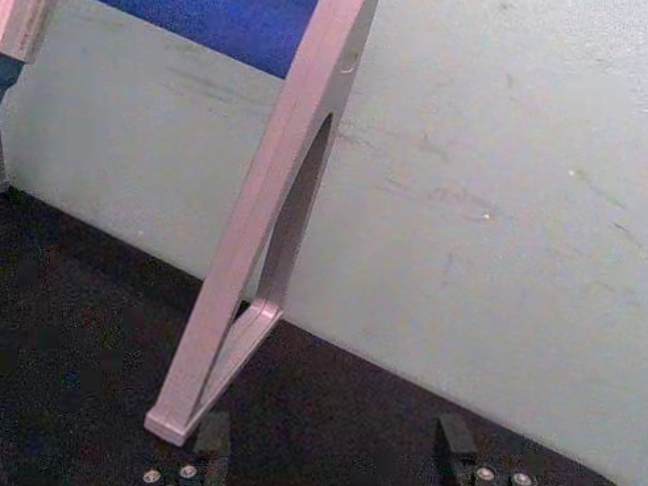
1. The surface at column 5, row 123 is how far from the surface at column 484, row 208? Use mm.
Approximately 426 mm
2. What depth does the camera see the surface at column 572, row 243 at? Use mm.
Approximately 378 mm
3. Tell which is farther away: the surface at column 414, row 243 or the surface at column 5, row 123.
The surface at column 5, row 123
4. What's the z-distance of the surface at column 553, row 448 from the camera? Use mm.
Approximately 427 mm
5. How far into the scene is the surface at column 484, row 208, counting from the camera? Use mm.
Approximately 387 mm
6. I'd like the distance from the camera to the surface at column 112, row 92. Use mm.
Approximately 435 mm
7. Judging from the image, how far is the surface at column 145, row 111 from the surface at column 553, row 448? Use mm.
Approximately 441 mm
